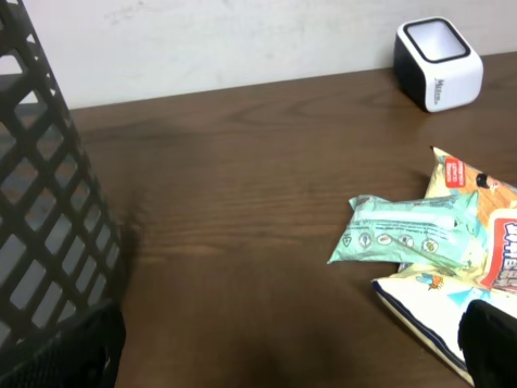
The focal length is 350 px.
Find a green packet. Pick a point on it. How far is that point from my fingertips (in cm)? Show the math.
Where the fingertips would meet: at (285, 320), depth: about 9.5 cm
Green packet: at (420, 232), depth: about 28.4 cm
Forward = object depth - fingertip depth = 28.4 - 9.5 = 18.9 cm
Right of the fingertips: about 10.7 cm
Down from the fingertips: about -0.4 cm
Straight-line distance = sqrt(forward^2 + right^2 + down^2) = sqrt(18.9^2 + 10.7^2 + (-0.4)^2) = 21.7 cm
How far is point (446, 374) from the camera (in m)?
0.25
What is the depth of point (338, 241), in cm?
34.6
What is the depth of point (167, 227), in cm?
38.0
